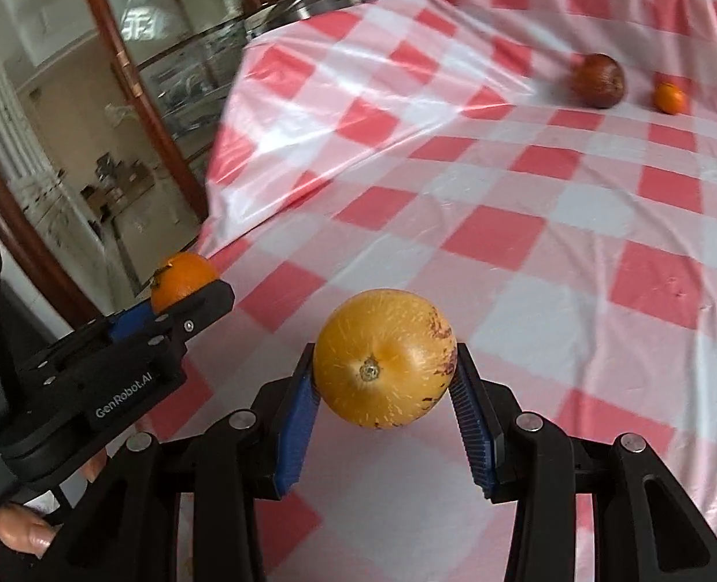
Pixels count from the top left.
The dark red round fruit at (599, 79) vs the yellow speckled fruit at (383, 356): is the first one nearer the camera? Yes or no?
No

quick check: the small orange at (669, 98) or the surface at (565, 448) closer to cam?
surface at (565, 448)

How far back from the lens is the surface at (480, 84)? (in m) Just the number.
0.370

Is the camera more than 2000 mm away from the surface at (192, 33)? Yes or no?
No

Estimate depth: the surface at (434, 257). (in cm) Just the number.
23.0

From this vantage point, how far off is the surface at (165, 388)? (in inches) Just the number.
4.5

